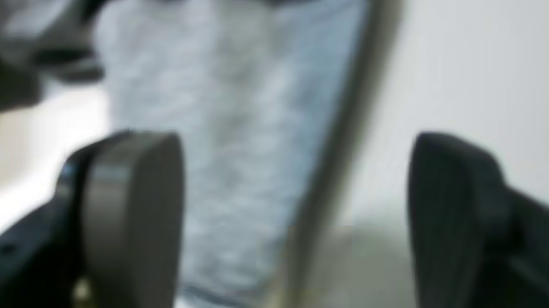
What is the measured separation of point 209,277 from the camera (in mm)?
156

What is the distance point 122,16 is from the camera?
17.1 cm

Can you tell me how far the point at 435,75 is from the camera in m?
0.18

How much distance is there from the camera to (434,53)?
17.8cm

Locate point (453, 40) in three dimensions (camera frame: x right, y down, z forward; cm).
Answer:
(5.8, -3.7, 17.9)

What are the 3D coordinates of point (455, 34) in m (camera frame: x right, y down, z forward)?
(0.059, -0.039, 0.180)

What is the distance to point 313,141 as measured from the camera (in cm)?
15.9

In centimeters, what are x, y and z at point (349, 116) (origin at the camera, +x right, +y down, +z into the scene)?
(2.4, -1.1, 17.3)

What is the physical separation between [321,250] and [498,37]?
9.0 cm

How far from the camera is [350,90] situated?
0.575 ft

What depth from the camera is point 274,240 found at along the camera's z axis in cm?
15.8

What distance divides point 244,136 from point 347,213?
3.9 centimetres

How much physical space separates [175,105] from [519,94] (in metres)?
0.11

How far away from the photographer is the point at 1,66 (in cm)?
19.4

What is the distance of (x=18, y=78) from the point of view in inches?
7.56
